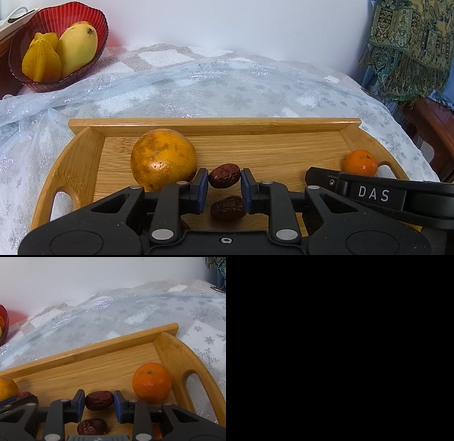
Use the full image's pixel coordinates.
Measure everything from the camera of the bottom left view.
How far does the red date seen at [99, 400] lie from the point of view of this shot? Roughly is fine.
133 mm
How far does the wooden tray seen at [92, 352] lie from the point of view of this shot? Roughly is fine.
228 mm
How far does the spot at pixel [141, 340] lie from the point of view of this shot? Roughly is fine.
224 mm
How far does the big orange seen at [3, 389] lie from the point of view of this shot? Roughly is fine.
172 mm
